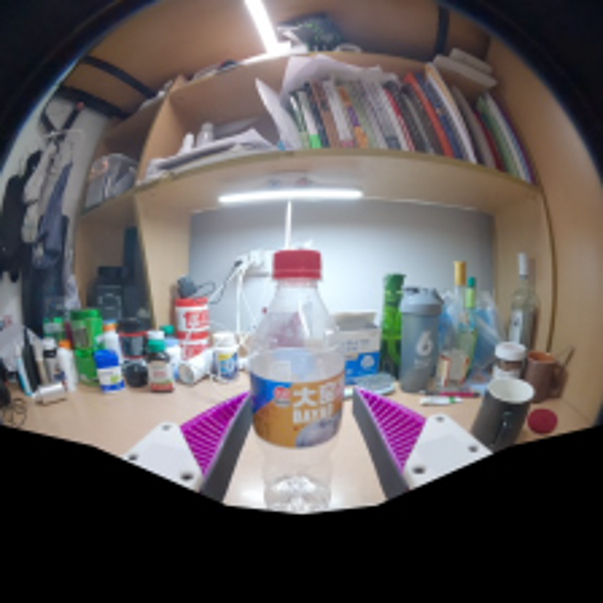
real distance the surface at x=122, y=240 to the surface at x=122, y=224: 10 centimeters
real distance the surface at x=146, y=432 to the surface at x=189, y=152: 46 centimeters
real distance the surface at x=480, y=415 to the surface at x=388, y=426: 25 centimeters
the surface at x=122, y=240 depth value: 74 centimeters
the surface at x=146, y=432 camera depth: 26 centimeters
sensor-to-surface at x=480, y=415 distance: 22 centimeters
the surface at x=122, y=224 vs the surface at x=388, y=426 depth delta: 57 centimeters
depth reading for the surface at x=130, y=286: 77 centimeters
